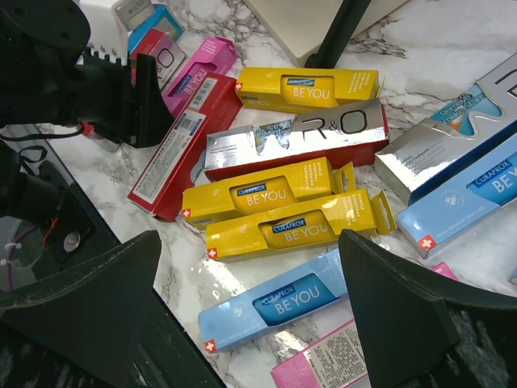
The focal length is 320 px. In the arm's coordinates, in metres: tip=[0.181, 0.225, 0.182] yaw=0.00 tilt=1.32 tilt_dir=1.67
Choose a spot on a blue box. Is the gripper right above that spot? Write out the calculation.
Blue box: at (309, 287)
Where the gripper would land: (317, 283)
Error right in the picture: about -0.007 m
Error up in the picture: about -0.003 m
Picture right, in the arm's axes = (cos(yaw), sin(yaw)) = (cos(0.00), sin(0.00)) = (1.000, 0.000)
Picture up, in the arm's axes = (-sin(yaw), cos(yaw)) = (0.000, 1.000)
Move = error right * picture right + error up * picture up = -0.007 * (1.000, 0.000) + (-0.003) * (0.000, 1.000) = (-0.007, -0.003) m
New position = tip + move = (0.181, 0.225) + (-0.007, -0.003) = (0.174, 0.222) m
Distance to move = sqrt((-0.007)^2 + (-0.003)^2) = 0.008 m
Lined up (within 0.02 m)? 0.008 < 0.02, so yes
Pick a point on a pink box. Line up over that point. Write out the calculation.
Pink box: at (216, 56)
Where the gripper would land: (317, 283)
Error right in the picture: about -0.108 m
Error up in the picture: about 0.301 m
Picture right, in the arm's axes = (cos(yaw), sin(yaw)) = (cos(0.00), sin(0.00)) = (1.000, 0.000)
Picture up, in the arm's axes = (-sin(yaw), cos(yaw)) = (0.000, 1.000)
Move = error right * picture right + error up * picture up = -0.108 * (1.000, 0.000) + 0.301 * (0.000, 1.000) = (-0.108, 0.301) m
New position = tip + move = (0.181, 0.225) + (-0.108, 0.301) = (0.073, 0.526) m
Distance to move = sqrt((-0.108)^2 + 0.301^2) = 0.320 m
Already lined up (within 0.02 m)? 0.320 >= 0.02, so no
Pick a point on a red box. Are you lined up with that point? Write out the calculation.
Red box: at (174, 166)
Where the gripper would land: (317, 283)
Error right in the picture: about -0.147 m
Error up in the picture: about 0.137 m
Picture right, in the arm's axes = (cos(yaw), sin(yaw)) = (cos(0.00), sin(0.00)) = (1.000, 0.000)
Picture up, in the arm's axes = (-sin(yaw), cos(yaw)) = (0.000, 1.000)
Move = error right * picture right + error up * picture up = -0.147 * (1.000, 0.000) + 0.137 * (0.000, 1.000) = (-0.147, 0.137) m
New position = tip + move = (0.181, 0.225) + (-0.147, 0.137) = (0.034, 0.362) m
Distance to move = sqrt((-0.147)^2 + 0.137^2) = 0.201 m
Lined up (within 0.02 m)? 0.201 >= 0.02, so no
